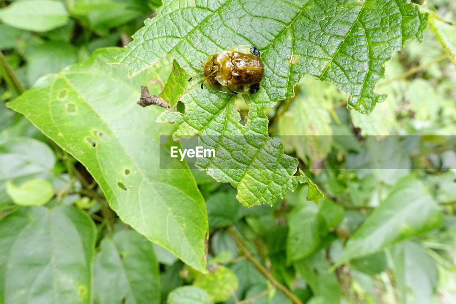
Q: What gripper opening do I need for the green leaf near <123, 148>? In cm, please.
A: ~2.6 centimeters
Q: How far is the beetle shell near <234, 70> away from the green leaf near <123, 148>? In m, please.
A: ~0.028 meters
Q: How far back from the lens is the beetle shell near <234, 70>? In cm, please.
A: ~6.0 centimeters
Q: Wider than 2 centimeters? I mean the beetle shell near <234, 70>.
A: No
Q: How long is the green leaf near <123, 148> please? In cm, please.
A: ~5.1 centimeters
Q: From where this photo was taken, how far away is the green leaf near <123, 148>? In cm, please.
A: ~6.2 centimeters
